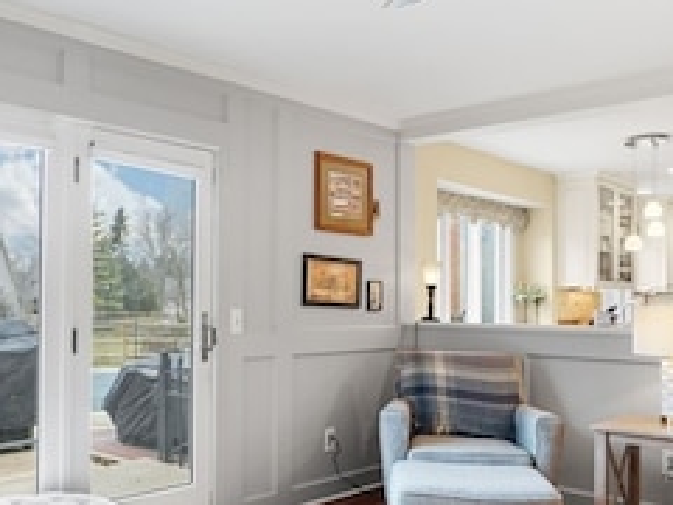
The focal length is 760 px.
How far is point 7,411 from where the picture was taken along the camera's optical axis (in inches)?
120

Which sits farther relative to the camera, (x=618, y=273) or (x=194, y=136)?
(x=618, y=273)

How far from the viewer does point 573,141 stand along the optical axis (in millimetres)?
6283

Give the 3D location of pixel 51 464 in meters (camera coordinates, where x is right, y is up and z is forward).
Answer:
(-1.27, -0.94, 3.19)

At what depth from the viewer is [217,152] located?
158 inches

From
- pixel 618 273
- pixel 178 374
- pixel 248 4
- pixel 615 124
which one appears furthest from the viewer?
pixel 618 273

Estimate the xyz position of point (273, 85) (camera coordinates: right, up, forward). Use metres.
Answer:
(-0.38, 0.93, 4.29)

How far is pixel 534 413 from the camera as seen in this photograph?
399 cm

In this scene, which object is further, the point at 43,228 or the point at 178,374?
the point at 178,374

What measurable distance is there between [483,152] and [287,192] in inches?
107

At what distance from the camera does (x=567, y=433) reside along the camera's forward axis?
4.69 meters

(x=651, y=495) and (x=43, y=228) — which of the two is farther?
(x=651, y=495)

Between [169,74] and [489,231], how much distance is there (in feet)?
14.0

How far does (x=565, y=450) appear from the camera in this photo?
471 cm

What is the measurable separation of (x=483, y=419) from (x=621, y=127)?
2.63 m

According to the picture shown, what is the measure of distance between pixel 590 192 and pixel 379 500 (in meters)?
4.11

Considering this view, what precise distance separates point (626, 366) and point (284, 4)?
2780 millimetres

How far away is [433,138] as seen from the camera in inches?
209

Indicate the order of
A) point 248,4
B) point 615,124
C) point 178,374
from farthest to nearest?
point 615,124 → point 178,374 → point 248,4

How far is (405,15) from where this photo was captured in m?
3.38

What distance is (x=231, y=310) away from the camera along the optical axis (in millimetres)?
4038

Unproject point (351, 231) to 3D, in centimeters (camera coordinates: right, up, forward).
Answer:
(6, 13, 488)

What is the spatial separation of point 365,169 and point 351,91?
2.09 feet
